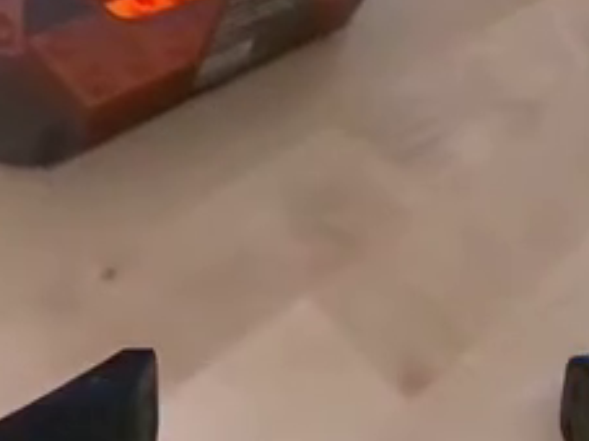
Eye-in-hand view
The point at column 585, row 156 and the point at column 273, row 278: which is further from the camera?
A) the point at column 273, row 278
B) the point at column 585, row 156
B) the point at column 585, row 156
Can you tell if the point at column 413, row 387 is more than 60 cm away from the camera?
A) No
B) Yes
A) No
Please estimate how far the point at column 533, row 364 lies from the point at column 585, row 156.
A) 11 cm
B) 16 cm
A) 11 cm
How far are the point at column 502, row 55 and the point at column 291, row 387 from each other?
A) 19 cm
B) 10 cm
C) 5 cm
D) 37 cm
A) 19 cm
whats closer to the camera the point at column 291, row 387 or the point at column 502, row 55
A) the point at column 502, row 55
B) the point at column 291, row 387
B) the point at column 291, row 387
